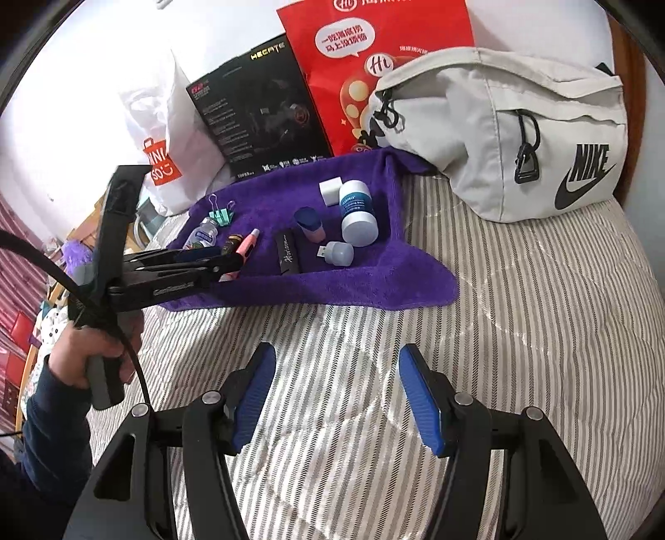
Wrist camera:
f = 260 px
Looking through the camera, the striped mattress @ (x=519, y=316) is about 174 mm away.
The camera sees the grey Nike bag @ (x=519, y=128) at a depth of 146 mm.
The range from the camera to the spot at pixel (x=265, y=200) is 376 mm.
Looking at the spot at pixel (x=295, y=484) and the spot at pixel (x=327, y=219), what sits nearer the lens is the spot at pixel (x=295, y=484).
